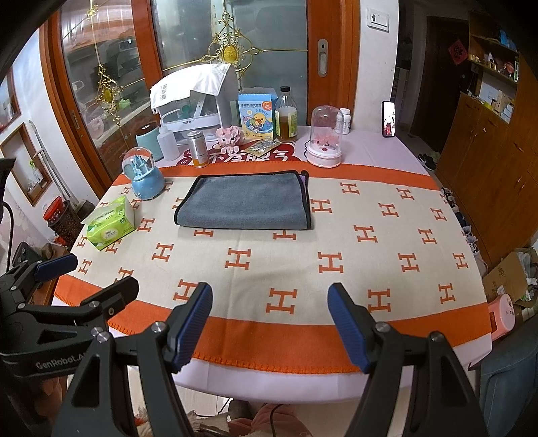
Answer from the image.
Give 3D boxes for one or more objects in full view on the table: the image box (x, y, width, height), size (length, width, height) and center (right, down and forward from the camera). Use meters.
- gray folded towel: [175, 171, 136, 59], [0.293, 0.178, 0.030], [-0.057, -0.047, 0.476] m

